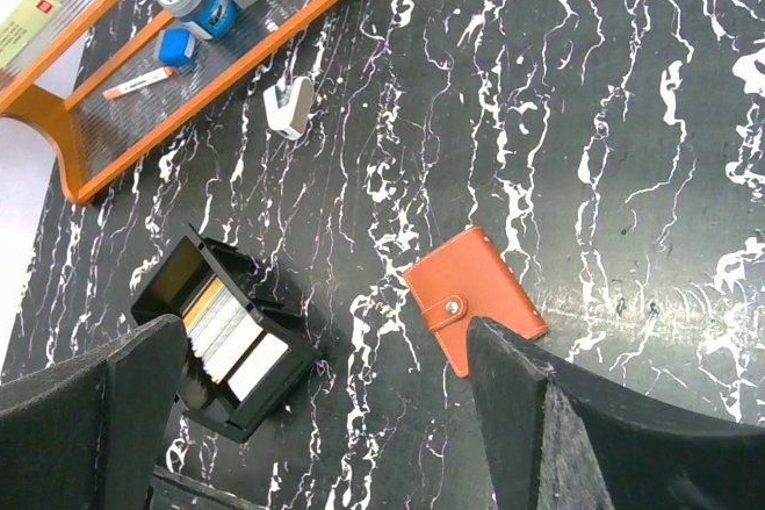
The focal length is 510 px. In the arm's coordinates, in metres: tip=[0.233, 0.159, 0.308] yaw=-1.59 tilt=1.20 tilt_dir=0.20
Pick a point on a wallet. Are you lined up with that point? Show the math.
Wallet: pixel (462, 282)
Going straight down, the gripper lands at: (519, 374)
Offset right in the image ≈ -0.035 m
Offset up in the image ≈ 0.074 m
Image right, in the arm's axes = (cos(yaw), sin(yaw)) = (cos(-1.59), sin(-1.59)) = (-0.019, -1.000)
Image up, in the arm's axes = (-sin(yaw), cos(yaw)) = (1.000, -0.019)
Move = offset right · image right + offset up · image up = -0.035 · (-0.019, -1.000) + 0.074 · (1.000, -0.019) = (0.075, 0.034) m
Target = tip + move = (0.233, 0.159) + (0.075, 0.034) = (0.308, 0.193) m
Distance to move = √(0.075² + 0.034²) = 0.082 m
Lined up (within 0.02 m)? 0.082 ≥ 0.02, so no
